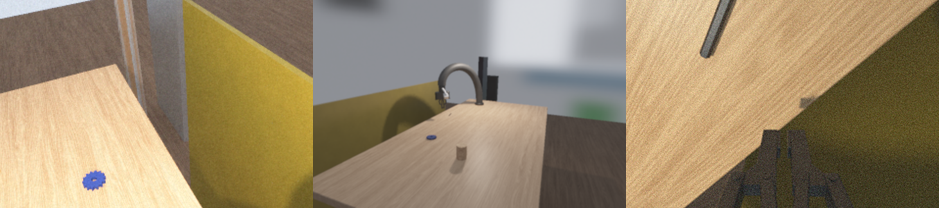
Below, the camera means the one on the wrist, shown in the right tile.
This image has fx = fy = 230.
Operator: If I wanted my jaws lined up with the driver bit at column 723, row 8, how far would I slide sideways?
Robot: left: 0.04m
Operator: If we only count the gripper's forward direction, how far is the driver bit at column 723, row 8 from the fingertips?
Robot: 0.04m
